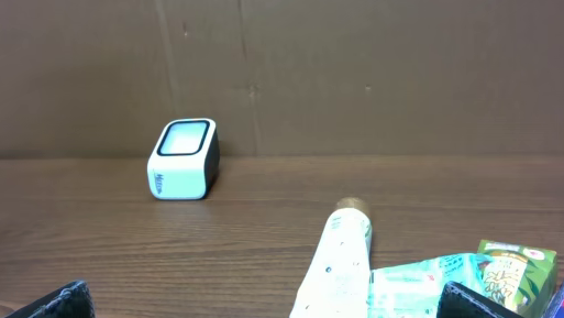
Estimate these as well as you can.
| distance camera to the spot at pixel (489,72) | 54.0 centimeters |
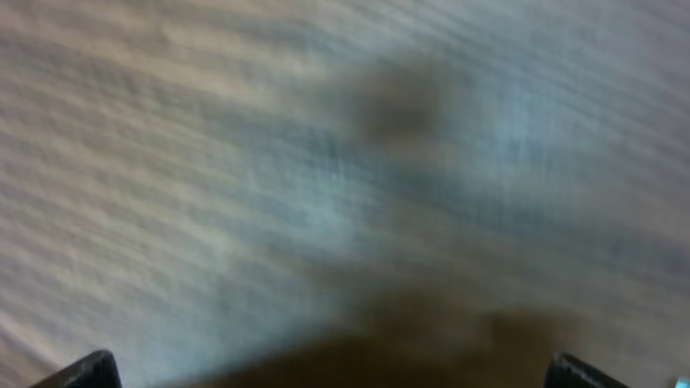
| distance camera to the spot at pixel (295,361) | 13.2 centimeters |
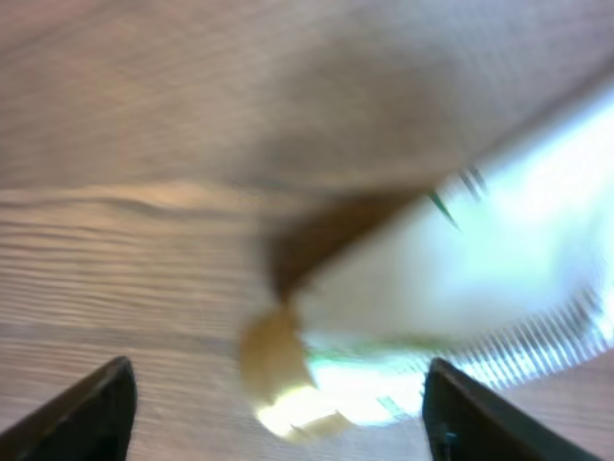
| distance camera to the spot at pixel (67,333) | 20.9 centimeters |
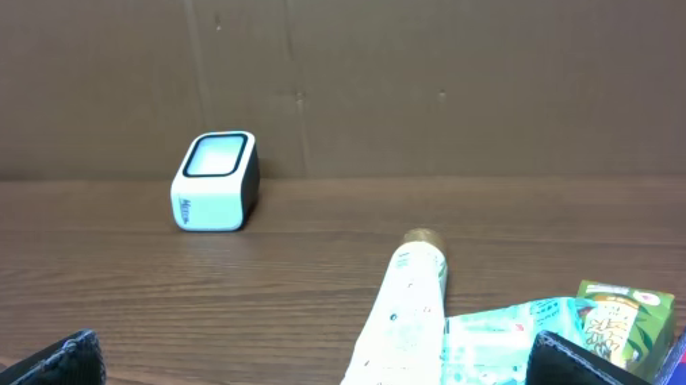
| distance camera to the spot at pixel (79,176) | 74.1 centimeters |
